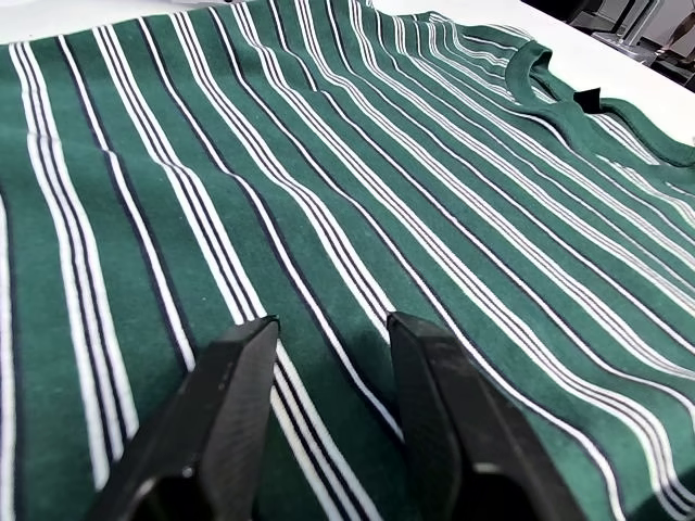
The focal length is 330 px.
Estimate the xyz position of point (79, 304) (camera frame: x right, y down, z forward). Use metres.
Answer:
(-0.082, 0.007, 0.102)

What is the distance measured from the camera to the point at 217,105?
0.20 m

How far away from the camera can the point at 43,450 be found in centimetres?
8.4

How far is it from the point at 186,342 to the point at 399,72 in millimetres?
276

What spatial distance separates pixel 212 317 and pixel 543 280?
0.459 ft

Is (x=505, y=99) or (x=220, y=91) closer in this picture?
(x=220, y=91)

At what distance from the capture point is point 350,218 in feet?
0.49

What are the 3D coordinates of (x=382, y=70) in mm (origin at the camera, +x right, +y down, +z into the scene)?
(31, -175, 272)

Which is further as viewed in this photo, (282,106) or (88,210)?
(282,106)

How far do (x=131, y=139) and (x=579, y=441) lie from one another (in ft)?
0.72

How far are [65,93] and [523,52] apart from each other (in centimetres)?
35.7

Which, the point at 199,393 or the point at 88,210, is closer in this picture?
the point at 199,393

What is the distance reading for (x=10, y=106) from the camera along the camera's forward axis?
0.503 ft

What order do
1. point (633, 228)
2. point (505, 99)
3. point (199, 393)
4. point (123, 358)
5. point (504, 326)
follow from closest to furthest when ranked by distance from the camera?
point (199, 393) → point (123, 358) → point (504, 326) → point (633, 228) → point (505, 99)

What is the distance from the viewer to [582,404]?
10.8cm

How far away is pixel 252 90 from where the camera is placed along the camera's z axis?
0.698 ft

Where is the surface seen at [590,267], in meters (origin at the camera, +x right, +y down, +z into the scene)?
(0.120, -0.007, 0.162)

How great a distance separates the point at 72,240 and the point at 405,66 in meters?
0.28

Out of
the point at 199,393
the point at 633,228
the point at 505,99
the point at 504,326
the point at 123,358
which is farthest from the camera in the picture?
the point at 505,99

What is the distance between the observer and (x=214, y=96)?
0.20m

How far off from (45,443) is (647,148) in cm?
38.5

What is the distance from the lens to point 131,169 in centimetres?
13.6

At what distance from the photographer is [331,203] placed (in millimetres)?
155
